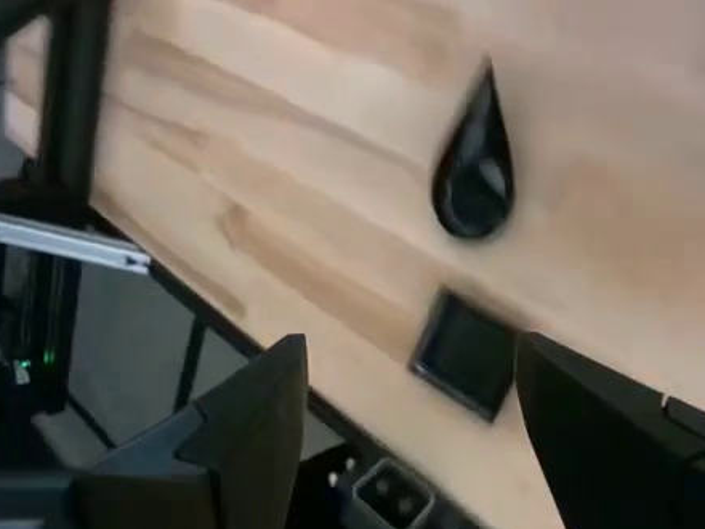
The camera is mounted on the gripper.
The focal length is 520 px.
Q1. Rotate the picture 90 degrees clockwise: which edge, top or bottom, is the glossy black teardrop plate at pixel column 475, row 185 now closer to?
A1. bottom

Q2. After a left-right mirror of this image, would the square black plate at pixel column 463, row 358 sit in the left or right half?
A2. left

